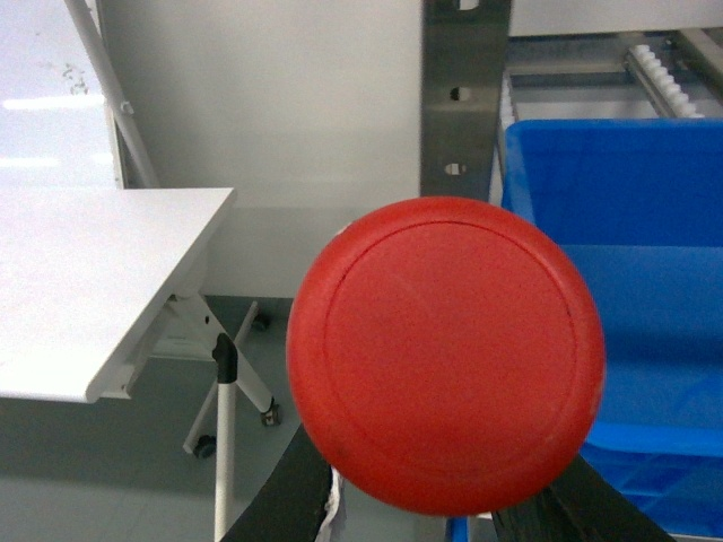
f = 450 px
For a two-finger grasp, how wide is the red button at <446, 356>, in cm? -> 4.4 cm.
